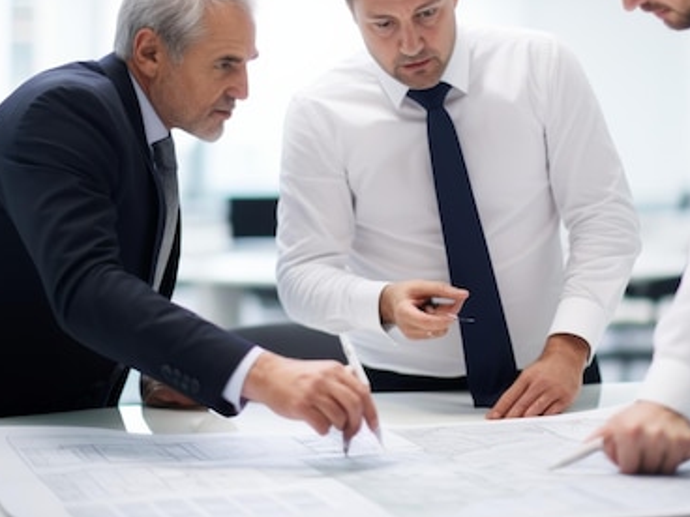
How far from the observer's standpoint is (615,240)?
205 centimetres

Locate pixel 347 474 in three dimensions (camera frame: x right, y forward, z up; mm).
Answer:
(4, 1354, -245)

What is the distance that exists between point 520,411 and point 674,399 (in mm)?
473

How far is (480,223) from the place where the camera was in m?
2.08

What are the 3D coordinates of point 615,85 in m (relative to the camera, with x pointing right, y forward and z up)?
(2.89, 12.41, 1.85)

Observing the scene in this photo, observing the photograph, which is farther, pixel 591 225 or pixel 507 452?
pixel 591 225

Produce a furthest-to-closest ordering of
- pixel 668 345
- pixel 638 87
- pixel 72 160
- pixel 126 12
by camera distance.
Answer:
pixel 638 87 → pixel 126 12 → pixel 72 160 → pixel 668 345

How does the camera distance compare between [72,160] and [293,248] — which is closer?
[72,160]

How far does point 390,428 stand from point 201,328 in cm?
32

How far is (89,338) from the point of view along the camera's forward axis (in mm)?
1553

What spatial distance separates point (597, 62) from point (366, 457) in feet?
37.6

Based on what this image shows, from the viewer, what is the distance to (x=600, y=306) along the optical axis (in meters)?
1.99

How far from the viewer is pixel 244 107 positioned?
12.0 meters

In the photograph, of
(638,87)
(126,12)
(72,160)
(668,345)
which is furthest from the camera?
(638,87)

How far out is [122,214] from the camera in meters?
1.78

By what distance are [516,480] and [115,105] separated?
851 millimetres

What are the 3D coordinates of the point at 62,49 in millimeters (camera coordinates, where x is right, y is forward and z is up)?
(-2955, 12495, 2194)

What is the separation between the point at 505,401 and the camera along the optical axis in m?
1.78

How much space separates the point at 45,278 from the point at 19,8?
38.7ft

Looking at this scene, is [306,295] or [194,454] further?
[306,295]

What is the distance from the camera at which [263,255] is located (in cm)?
601

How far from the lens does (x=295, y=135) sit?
7.20 ft

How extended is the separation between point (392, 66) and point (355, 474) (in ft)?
3.20
